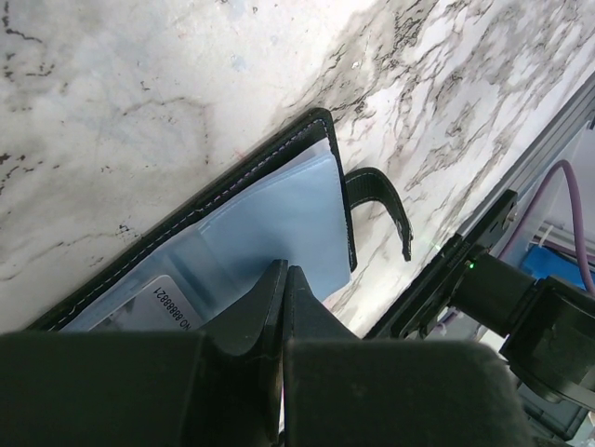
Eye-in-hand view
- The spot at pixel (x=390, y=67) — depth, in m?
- 0.148 m
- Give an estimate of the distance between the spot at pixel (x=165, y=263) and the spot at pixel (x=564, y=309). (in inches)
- 12.0 in
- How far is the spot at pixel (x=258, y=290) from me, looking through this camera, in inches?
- 4.3 in
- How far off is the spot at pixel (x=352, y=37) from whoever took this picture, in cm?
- 12.6 cm
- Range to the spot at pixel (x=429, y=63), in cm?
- 16.6 cm
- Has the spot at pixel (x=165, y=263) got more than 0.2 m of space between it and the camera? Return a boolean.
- false
